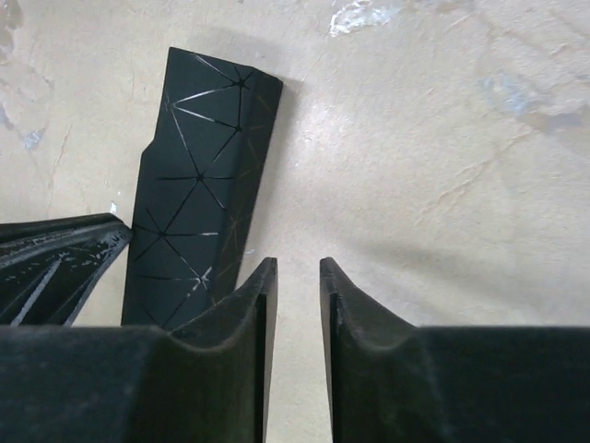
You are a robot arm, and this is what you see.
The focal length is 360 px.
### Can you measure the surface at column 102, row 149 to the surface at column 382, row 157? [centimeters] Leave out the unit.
18.5

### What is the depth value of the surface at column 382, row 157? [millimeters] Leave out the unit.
179

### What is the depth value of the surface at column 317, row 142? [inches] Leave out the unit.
7.4

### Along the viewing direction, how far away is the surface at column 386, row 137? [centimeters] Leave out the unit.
17.6

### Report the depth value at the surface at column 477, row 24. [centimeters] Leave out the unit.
15.4

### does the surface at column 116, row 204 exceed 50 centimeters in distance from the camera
No

